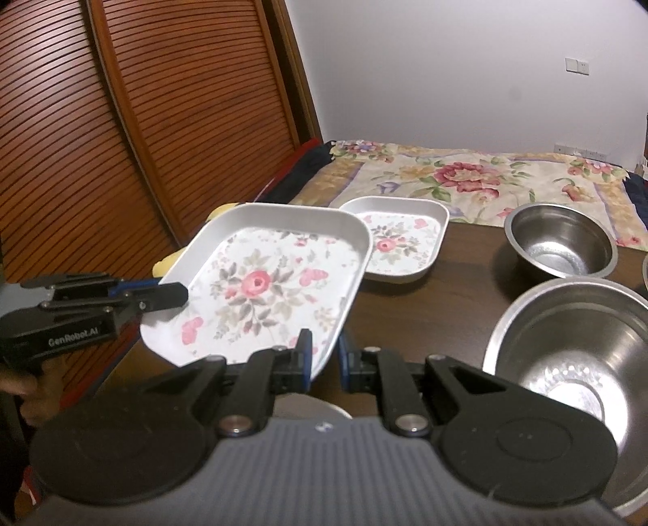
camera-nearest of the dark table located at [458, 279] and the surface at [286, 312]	surface at [286, 312]
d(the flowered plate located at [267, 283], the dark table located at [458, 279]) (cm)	17.9
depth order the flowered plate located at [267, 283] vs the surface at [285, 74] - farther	surface at [285, 74]
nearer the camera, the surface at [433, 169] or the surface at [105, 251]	surface at [105, 251]
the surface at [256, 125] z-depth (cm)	105.6
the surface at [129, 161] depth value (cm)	68.0
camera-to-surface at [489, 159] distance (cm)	109.6
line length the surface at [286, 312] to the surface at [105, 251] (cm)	76.6
